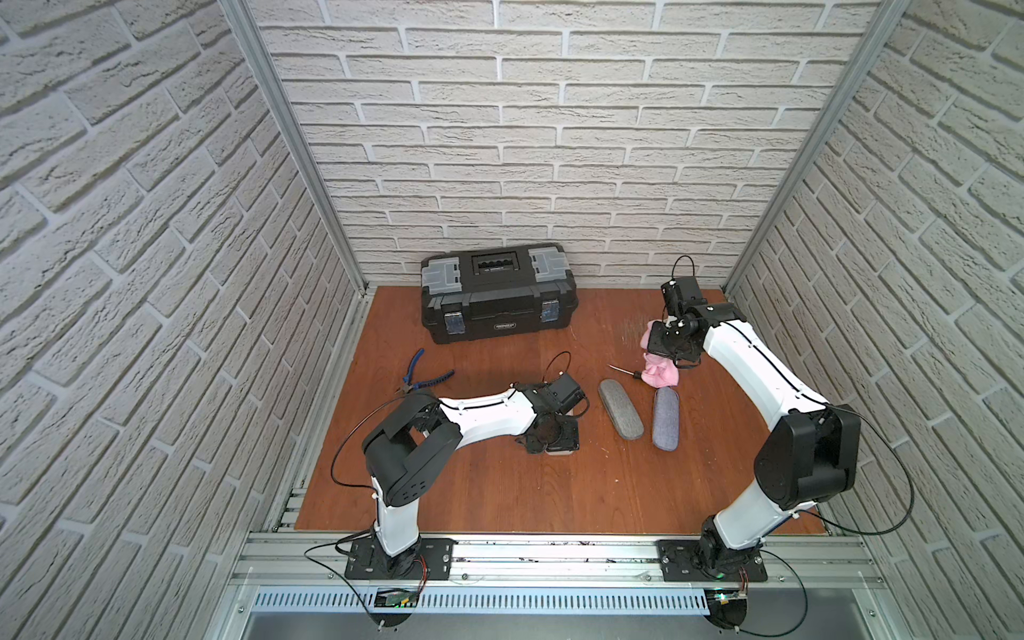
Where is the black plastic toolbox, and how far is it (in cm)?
(495, 292), 97.4 cm
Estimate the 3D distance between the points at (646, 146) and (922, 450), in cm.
79.4
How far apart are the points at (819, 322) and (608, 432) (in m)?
0.545
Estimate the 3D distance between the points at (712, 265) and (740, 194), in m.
0.247
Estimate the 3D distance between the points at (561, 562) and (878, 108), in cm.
108.0
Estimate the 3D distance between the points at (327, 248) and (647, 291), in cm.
95.8
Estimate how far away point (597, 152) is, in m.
0.937
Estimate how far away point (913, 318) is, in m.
0.669
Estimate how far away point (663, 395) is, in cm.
95.1
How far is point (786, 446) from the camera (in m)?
0.458
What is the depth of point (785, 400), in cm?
48.3
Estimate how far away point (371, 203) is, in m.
1.047
